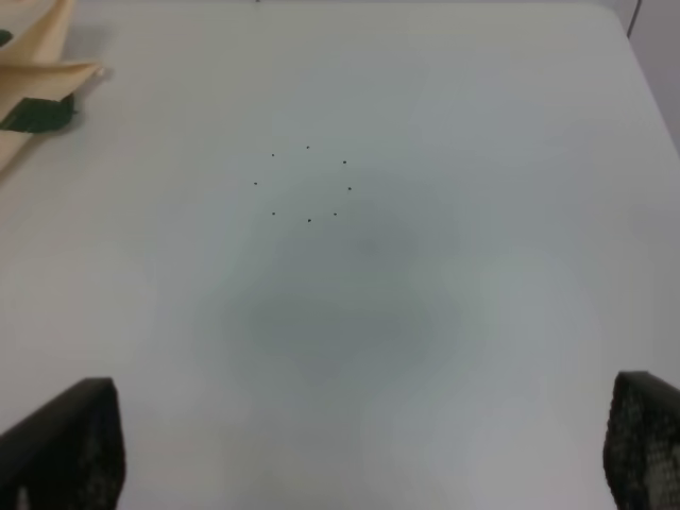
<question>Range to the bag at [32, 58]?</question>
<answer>22.8 in</answer>
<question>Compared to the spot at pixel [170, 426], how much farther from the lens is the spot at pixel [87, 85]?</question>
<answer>8.1 in</answer>
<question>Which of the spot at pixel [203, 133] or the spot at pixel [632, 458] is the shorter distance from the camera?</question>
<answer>the spot at pixel [632, 458]</answer>
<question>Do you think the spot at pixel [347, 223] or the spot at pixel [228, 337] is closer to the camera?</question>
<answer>the spot at pixel [228, 337]</answer>
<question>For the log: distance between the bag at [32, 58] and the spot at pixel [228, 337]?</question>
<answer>13.7 in</answer>
